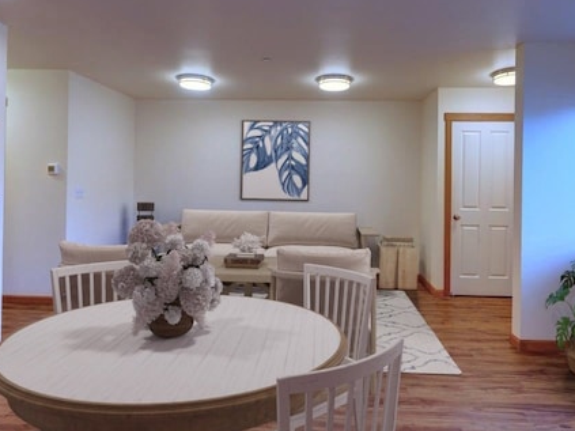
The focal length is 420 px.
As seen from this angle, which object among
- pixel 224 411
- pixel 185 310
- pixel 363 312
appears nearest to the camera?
pixel 224 411

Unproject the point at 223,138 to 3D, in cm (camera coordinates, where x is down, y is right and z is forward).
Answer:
(-105, -85, 564)

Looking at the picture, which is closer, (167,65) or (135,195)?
(167,65)

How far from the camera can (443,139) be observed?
4669mm

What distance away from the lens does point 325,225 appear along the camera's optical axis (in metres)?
5.24

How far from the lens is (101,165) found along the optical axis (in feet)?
16.2

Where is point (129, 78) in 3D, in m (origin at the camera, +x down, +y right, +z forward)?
(-1.48, -1.68, 4.52)

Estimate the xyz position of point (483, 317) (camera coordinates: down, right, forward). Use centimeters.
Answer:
(100, 193, 406)

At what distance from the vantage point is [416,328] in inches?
145

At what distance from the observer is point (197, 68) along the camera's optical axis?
4075 millimetres

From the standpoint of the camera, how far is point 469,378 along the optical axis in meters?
2.77

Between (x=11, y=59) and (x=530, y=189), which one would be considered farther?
(x=11, y=59)

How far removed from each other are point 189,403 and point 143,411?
4.2 inches

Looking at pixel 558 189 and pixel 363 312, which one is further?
pixel 558 189

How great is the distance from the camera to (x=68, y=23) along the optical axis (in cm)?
297

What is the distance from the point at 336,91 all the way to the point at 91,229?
3.17m

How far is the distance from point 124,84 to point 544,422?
16.2 feet

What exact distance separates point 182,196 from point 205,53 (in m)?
2.54

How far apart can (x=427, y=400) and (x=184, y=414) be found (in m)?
1.92

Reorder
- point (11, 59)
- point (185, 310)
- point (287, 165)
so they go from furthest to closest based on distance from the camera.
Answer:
point (287, 165) > point (11, 59) > point (185, 310)

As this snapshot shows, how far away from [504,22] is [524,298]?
205cm

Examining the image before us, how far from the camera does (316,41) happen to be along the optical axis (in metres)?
3.18

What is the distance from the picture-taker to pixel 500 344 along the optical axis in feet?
11.0
